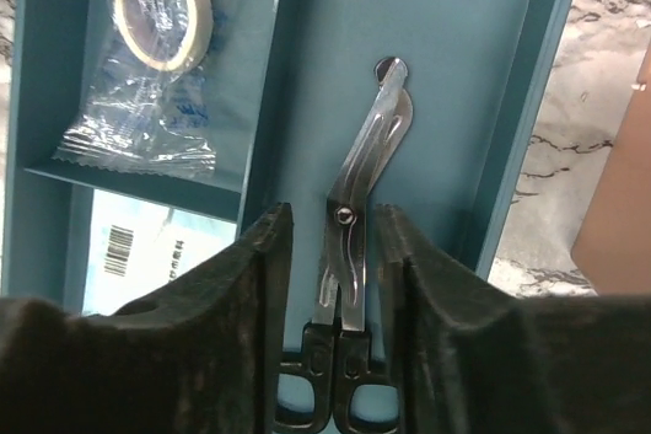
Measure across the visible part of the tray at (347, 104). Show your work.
Actual size ≈ 15.5 cm
Edge pixels: (13, 83), (534, 116)
Size in the image = √((534 - 13)² + (116 - 83)²) = 522 px
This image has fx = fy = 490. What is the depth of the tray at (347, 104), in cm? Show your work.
Depth = focal length · actual size / size in the image = 490 · 15.5 / 522 = 14.5 cm
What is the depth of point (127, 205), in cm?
17.8
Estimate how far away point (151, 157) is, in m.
0.148
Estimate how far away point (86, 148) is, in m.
0.146
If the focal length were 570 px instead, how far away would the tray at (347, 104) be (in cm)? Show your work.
Depth = focal length · actual size / size in the image = 570 · 15.5 / 522 = 16.9 cm
